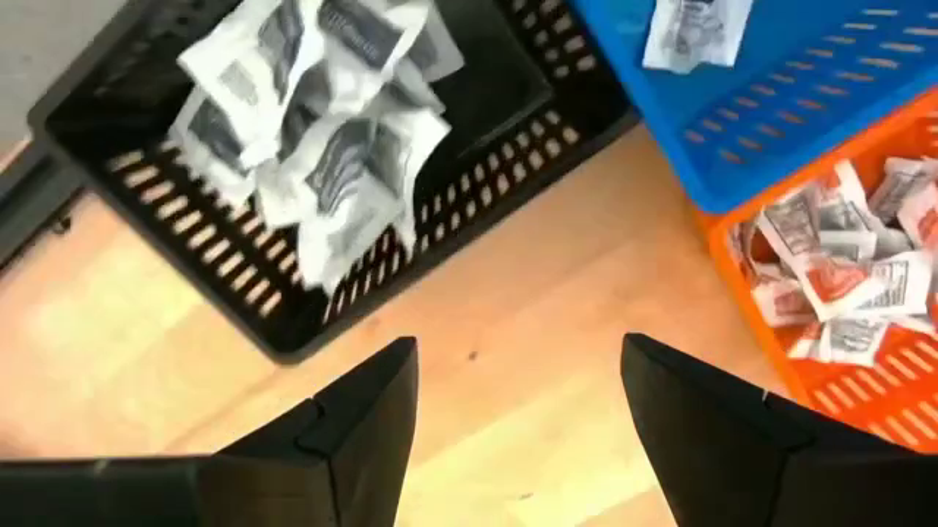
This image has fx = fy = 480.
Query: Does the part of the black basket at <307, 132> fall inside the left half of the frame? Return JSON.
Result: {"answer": "yes"}
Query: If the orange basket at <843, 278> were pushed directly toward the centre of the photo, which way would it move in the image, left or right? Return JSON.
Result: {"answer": "left"}
